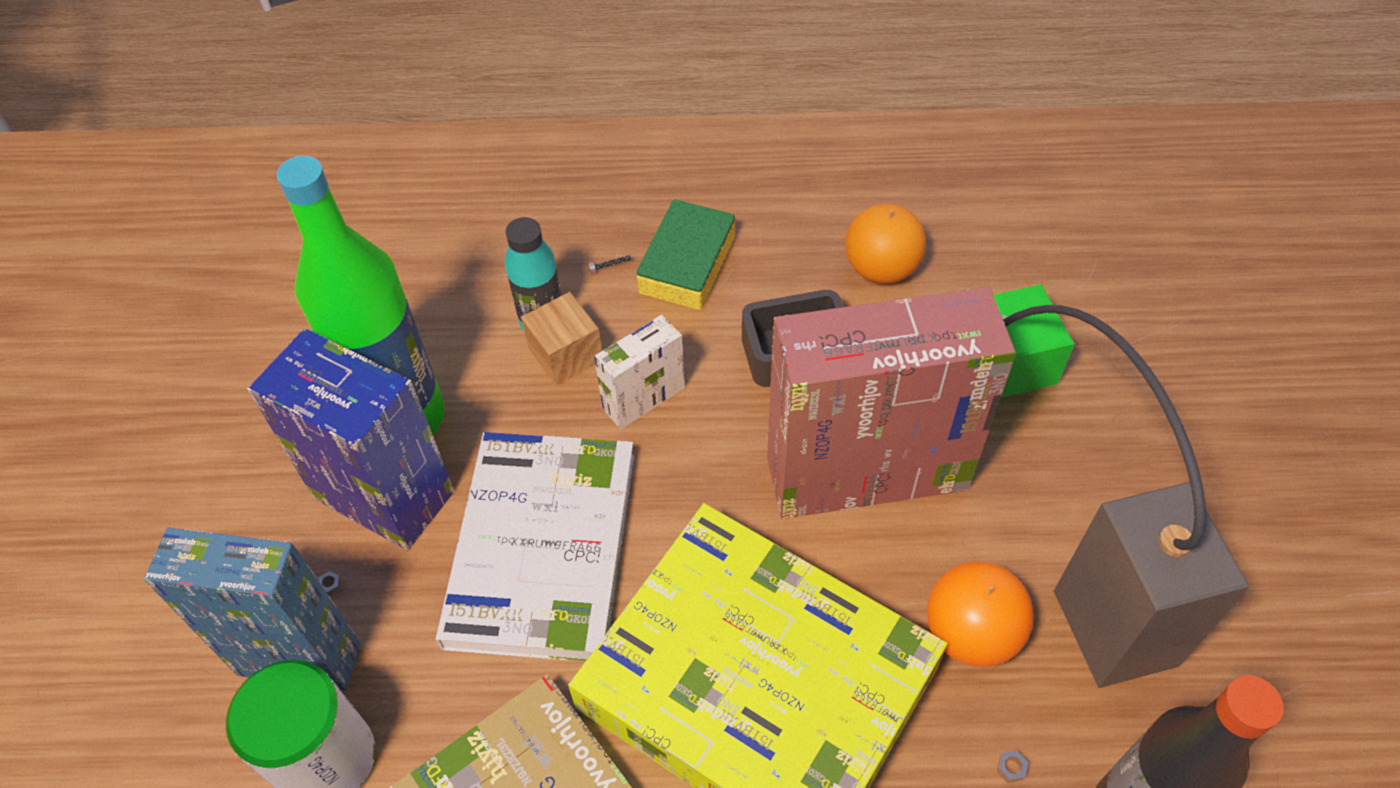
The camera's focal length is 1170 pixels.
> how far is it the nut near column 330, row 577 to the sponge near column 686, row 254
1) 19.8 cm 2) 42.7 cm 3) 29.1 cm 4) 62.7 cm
2
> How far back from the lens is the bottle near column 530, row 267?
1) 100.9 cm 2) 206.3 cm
1
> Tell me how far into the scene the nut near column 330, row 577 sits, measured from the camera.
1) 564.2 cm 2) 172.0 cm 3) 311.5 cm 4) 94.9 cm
4
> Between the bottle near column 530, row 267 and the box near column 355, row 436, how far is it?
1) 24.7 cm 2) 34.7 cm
1
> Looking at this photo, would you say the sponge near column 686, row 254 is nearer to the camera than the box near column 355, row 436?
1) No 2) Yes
1
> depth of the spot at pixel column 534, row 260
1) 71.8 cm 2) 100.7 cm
2
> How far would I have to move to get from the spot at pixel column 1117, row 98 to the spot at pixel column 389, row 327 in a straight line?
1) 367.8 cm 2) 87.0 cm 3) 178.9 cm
3
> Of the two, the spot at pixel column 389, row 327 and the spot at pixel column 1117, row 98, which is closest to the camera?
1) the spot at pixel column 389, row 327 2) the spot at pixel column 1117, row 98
1
